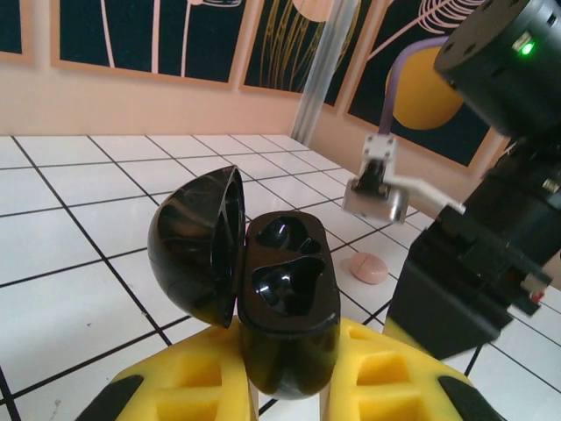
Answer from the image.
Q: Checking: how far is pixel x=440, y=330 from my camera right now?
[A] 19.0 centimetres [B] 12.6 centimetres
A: [A]
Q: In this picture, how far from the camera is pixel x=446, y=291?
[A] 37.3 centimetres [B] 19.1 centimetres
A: [B]
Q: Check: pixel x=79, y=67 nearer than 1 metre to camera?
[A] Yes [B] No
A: [A]
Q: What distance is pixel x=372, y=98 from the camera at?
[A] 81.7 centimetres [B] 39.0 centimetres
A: [A]
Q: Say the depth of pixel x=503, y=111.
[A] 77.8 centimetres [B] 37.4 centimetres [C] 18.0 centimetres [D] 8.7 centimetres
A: [C]
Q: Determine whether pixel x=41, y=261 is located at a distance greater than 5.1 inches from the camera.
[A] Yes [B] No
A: [A]
